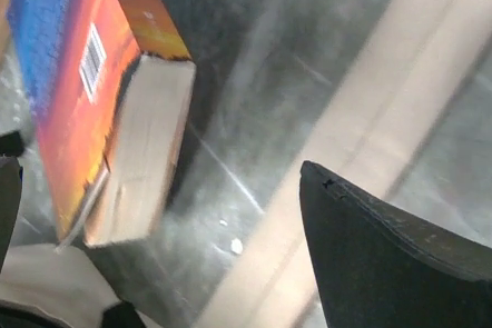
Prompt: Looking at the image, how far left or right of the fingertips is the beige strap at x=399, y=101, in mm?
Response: Should be 112mm right.

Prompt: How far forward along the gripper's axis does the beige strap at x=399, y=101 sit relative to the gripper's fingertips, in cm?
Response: Approximately 7.3cm.

